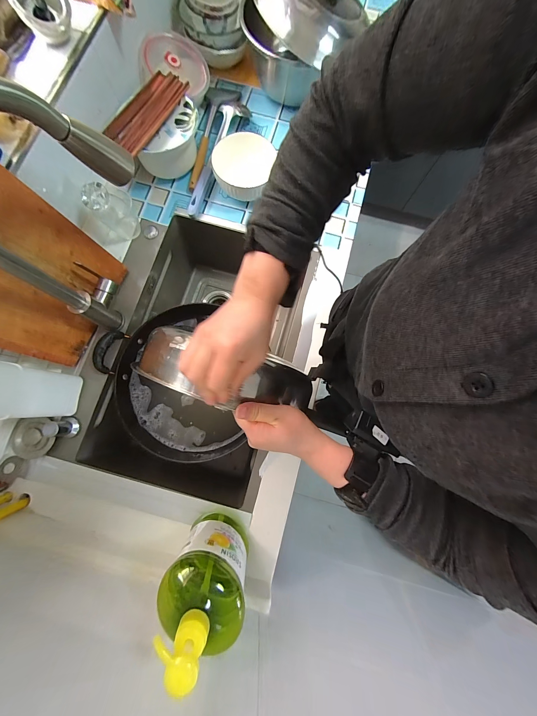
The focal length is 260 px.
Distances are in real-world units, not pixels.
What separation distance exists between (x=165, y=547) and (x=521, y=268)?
0.64 m

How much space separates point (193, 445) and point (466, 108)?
1.990 ft

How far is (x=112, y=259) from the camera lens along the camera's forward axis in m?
0.56

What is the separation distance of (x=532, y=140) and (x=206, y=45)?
34.89 inches

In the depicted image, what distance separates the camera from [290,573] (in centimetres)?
56.8

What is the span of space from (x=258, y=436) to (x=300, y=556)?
0.53m

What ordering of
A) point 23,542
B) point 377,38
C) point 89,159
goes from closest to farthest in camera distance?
point 377,38, point 89,159, point 23,542

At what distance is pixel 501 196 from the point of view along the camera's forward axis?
0.14 metres

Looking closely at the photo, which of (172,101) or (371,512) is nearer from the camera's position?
(371,512)

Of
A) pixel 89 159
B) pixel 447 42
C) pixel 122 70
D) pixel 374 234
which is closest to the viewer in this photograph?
pixel 447 42

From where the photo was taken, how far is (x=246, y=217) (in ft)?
2.12

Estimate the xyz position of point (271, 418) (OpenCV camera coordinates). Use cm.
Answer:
(0.3, 6.7, 28.7)

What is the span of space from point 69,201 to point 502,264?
0.72m

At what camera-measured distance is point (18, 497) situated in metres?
0.51

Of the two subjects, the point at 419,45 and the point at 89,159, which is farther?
the point at 89,159

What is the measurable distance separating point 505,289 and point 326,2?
84.7 centimetres

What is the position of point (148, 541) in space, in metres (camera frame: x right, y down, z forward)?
(-0.231, 0.353, 0.500)

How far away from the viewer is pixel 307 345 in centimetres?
58.6

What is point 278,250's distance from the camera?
0.26 meters

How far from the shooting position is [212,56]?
0.66m

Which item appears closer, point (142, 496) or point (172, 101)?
point (142, 496)

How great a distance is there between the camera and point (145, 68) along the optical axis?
0.58 m

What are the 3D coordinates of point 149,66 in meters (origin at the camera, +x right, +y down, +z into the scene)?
(-0.271, -0.664, 0.590)
